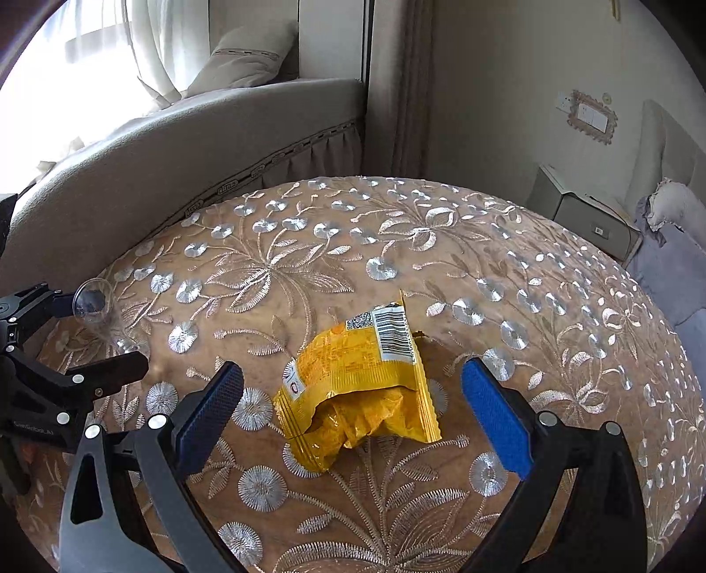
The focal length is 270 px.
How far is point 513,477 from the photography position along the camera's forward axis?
10.0 cm

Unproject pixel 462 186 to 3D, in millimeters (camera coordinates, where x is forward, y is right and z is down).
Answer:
(1186, 536, -506)

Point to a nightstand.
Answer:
[587, 216]

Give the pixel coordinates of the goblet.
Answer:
[95,304]

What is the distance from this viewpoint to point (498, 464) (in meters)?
0.107

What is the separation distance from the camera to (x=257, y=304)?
17.9cm

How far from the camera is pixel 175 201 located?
0.924 ft

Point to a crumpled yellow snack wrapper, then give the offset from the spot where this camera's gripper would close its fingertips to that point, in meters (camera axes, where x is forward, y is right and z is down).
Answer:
[362, 388], offset (-0.030, 0.002, 0.001)

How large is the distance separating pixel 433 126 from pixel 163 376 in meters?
1.295

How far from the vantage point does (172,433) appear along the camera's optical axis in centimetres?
6.1

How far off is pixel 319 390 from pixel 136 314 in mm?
172

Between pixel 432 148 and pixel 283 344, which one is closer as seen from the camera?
pixel 283 344

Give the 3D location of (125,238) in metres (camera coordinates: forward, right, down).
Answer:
(0.224, -0.258, -0.058)

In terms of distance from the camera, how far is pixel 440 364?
0.500 ft

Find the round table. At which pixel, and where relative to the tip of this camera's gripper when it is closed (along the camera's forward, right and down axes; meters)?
(397, 190), offset (0.176, 0.052, -0.154)

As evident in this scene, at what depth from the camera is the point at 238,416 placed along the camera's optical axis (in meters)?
0.125

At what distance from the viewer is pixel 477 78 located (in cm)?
80.6

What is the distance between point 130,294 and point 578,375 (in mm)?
366

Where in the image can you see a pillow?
(247, 57)

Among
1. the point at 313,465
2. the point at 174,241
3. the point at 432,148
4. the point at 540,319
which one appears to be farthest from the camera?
the point at 432,148

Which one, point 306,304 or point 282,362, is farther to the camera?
point 306,304

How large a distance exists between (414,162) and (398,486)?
1.051 metres
